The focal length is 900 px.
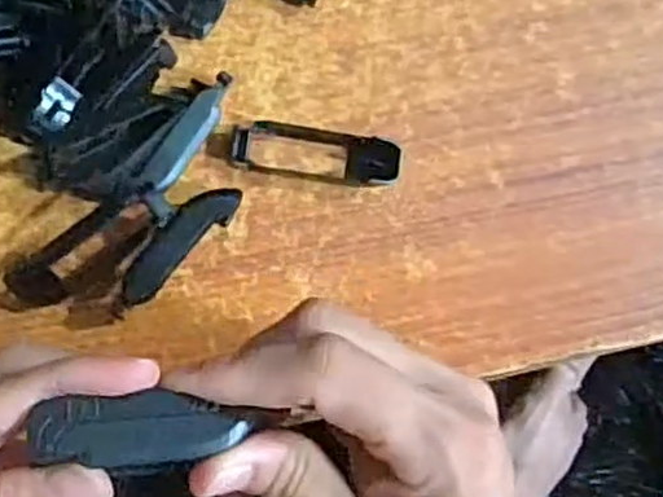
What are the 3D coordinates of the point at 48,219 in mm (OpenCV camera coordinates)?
(-94, -10, 295)

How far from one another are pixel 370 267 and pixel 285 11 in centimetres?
9.4

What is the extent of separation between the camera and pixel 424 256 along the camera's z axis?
31.3cm

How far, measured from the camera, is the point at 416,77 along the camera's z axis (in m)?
0.321

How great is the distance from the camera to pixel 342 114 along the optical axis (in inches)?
12.42

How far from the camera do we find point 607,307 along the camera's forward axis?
320mm

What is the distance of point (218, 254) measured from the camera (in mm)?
301

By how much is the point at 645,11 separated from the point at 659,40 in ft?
0.040

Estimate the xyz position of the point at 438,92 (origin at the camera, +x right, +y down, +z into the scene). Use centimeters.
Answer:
(3.8, -5.5, 32.1)

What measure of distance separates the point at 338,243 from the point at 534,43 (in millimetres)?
104

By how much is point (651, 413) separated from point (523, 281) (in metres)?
0.435

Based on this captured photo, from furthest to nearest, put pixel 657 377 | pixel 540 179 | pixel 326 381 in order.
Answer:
pixel 657 377 → pixel 540 179 → pixel 326 381

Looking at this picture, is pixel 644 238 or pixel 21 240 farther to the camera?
pixel 644 238

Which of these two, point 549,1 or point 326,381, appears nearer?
point 326,381

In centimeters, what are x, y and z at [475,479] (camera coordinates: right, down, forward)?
(3.3, 5.3, 20.9)

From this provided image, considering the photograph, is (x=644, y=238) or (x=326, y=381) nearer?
(x=326, y=381)

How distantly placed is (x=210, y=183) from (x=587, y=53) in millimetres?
146

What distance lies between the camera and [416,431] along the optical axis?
208mm

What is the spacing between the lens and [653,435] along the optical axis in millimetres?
696

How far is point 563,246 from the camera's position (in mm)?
320

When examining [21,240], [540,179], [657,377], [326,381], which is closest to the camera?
[326,381]

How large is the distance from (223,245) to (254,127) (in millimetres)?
42

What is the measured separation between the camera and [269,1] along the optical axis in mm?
312
